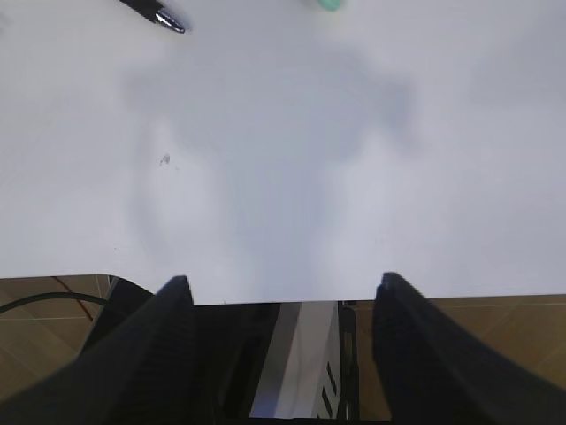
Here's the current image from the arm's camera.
Question: Report the depth value at the point at (x=543, y=249). Give it in mm.
Answer: 246 mm

Question: Out of the point at (x=132, y=129) and the point at (x=479, y=67), which one is the farther away?
Answer: the point at (x=132, y=129)

Question: Give the depth of the point at (x=3, y=323) relative to the camera. Give it in mm.
Answer: 1294 mm

Question: need distance the point at (x=360, y=100) to the point at (x=479, y=67)
Give it in mm.
Answer: 64 mm

Question: Tell me the distance between the camera and the point at (x=360, y=100). Give it in mm.
Answer: 243 mm

